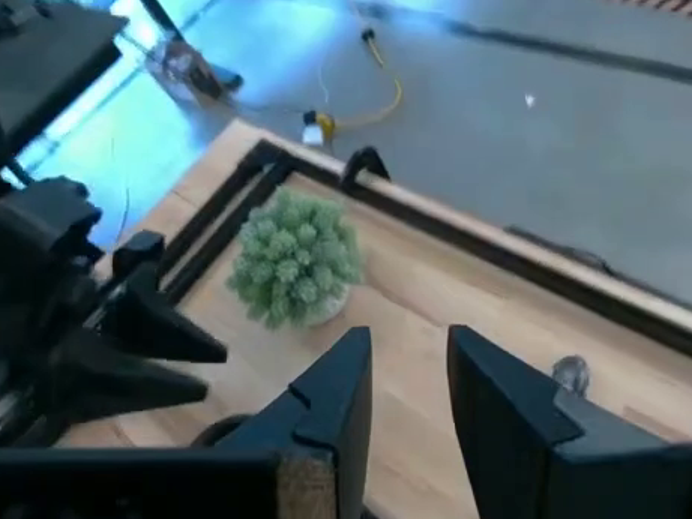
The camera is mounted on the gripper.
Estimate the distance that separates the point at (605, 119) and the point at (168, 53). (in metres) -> 1.88 m
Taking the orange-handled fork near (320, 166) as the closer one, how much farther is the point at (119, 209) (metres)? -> I don't see any orange-handled fork in this image.
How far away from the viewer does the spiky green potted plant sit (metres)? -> 0.49 m
